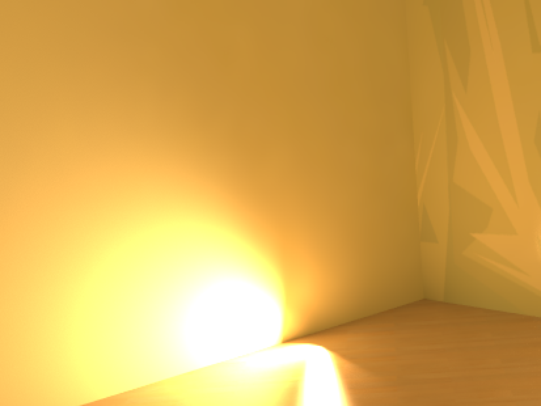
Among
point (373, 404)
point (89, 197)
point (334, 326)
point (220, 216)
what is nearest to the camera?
point (373, 404)

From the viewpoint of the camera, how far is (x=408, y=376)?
426 centimetres

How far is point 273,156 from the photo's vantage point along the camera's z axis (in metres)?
4.81

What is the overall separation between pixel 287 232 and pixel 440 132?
88 centimetres

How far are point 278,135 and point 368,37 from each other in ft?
2.18

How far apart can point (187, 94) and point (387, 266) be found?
4.35 feet

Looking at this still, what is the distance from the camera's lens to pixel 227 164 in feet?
15.3

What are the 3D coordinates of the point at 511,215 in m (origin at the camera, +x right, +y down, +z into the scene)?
(1.04, 0.05, 4.96)

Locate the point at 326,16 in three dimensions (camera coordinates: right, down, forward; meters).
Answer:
(0.24, -0.78, 4.95)

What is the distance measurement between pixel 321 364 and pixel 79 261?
3.32ft

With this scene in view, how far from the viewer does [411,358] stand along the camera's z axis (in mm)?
4488

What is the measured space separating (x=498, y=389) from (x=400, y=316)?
3.89 feet

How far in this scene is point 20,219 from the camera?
4106 millimetres

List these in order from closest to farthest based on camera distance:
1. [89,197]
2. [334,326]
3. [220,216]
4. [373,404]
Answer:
[373,404] → [89,197] → [220,216] → [334,326]

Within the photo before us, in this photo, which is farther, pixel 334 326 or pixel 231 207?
pixel 334 326

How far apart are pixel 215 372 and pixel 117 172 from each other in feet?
2.86

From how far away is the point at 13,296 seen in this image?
13.5 ft

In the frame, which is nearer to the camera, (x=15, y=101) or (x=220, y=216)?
(x=15, y=101)

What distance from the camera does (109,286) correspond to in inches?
171

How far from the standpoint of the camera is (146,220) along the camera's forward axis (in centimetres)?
443

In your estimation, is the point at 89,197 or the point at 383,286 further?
the point at 383,286

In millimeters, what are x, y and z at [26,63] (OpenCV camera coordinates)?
(-823, -468, 4095)

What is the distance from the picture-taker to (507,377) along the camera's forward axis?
4127 millimetres
